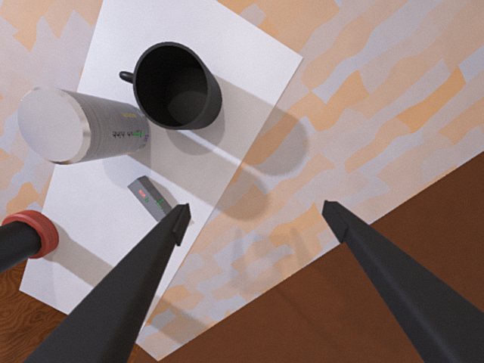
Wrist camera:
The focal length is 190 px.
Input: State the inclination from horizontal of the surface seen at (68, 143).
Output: Around 0°
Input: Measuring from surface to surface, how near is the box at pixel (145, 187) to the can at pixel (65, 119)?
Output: Around 37 millimeters
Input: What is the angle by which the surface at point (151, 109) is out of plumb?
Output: Around 0°
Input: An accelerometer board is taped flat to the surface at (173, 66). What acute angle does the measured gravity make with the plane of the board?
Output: Around 1°
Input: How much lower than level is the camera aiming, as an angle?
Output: Around 74°
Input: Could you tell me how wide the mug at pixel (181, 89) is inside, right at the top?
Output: Around 79 millimeters
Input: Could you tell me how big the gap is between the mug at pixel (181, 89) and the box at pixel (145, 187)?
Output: Around 99 millimeters
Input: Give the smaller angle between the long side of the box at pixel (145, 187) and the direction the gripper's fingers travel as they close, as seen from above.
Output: Around 56°
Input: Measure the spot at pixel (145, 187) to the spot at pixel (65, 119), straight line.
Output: Around 129 millimeters
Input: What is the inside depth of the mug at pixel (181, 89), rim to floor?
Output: Around 65 millimeters
